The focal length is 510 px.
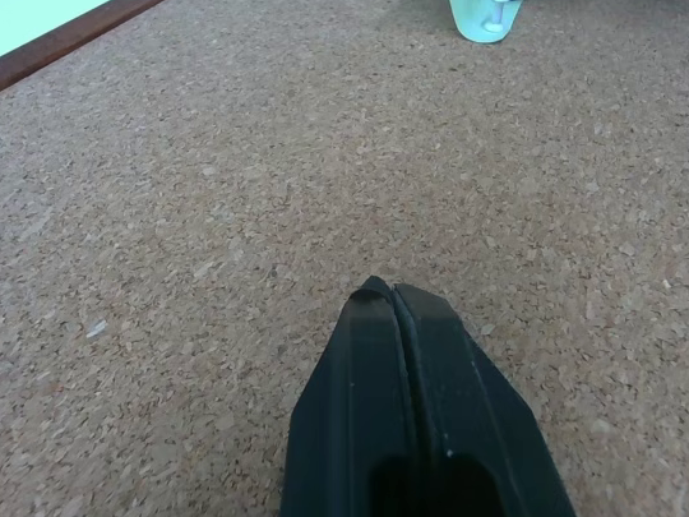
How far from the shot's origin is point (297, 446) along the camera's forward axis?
0.07 m

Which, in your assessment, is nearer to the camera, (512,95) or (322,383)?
(322,383)

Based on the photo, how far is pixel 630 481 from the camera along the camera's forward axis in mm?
83

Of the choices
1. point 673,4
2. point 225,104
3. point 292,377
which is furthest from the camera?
point 673,4

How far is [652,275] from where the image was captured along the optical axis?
0.11 m

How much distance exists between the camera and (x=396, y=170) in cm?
13.8

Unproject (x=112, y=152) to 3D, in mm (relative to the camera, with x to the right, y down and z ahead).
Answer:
(-69, -32, 149)

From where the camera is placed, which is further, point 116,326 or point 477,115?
point 477,115

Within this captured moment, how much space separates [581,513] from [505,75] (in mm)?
136

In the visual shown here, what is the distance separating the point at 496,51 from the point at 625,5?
0.222ft

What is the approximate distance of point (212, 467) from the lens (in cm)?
8.8

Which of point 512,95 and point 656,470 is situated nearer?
point 656,470

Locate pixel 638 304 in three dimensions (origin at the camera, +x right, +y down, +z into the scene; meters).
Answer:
(0.063, 0.010, 0.106)

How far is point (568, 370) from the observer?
9.7 centimetres

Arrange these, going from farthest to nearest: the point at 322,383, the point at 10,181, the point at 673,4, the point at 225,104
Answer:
the point at 673,4
the point at 225,104
the point at 10,181
the point at 322,383

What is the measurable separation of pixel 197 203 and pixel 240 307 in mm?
38

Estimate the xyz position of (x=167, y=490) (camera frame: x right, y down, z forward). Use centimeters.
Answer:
(-3.0, 4.0, 8.6)

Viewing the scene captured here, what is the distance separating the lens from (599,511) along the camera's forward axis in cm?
8.0

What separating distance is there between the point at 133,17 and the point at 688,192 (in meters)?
0.22

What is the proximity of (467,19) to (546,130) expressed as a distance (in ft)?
0.22

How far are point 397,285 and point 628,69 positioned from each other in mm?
127

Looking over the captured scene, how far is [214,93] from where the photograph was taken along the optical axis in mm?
168

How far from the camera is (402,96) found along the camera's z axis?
6.35 inches
